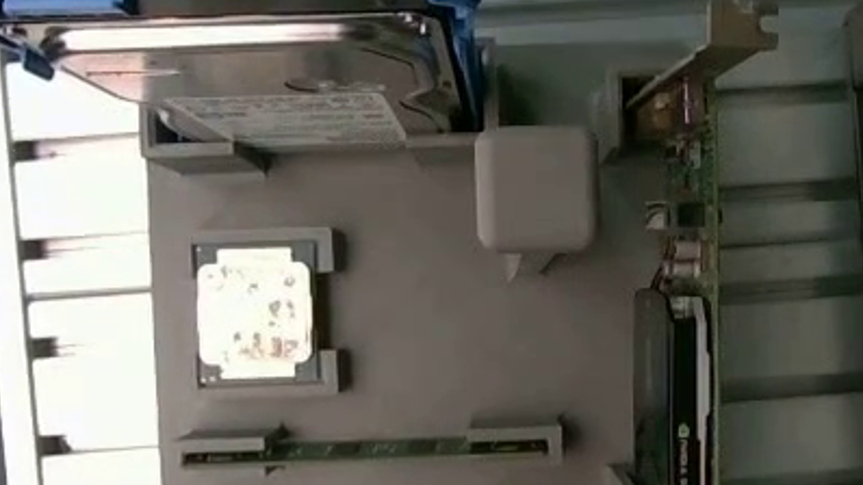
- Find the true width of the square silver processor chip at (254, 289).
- 0.043 m
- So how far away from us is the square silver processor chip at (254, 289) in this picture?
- 0.325 m
